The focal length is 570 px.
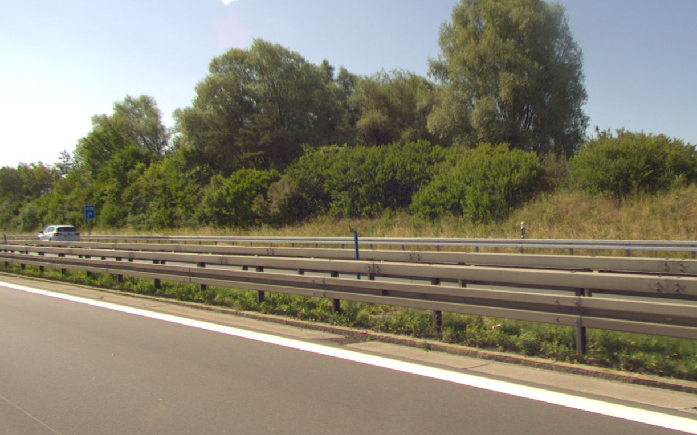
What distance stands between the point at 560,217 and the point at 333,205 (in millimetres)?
17291

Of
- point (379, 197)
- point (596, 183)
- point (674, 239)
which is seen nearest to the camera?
point (674, 239)

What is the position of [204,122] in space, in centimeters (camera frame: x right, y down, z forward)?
(-1317, -853, 5394)

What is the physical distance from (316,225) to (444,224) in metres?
11.1

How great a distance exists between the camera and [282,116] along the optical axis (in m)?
54.2

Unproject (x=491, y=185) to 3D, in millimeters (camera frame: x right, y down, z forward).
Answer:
(7557, -1614, 29437)

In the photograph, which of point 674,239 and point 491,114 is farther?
point 491,114

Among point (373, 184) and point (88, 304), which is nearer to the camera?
point (88, 304)

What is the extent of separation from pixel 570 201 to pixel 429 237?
23.0ft

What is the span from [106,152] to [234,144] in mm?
26629

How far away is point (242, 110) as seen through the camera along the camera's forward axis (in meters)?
51.5

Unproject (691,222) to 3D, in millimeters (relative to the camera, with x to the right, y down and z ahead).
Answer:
(13506, 189, 21331)

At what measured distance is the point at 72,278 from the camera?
1655 cm

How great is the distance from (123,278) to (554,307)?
11600 millimetres

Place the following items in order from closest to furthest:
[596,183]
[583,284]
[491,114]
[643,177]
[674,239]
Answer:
[583,284] < [674,239] < [643,177] < [596,183] < [491,114]

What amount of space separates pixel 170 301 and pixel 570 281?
8.41 metres

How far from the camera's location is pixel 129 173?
214 ft

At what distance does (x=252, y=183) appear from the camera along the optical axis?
145 feet

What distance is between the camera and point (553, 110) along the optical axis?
4324 centimetres

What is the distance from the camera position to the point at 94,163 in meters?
81.2

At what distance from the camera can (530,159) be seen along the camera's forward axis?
30561 mm

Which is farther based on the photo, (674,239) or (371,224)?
(371,224)

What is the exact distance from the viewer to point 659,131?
2664 centimetres
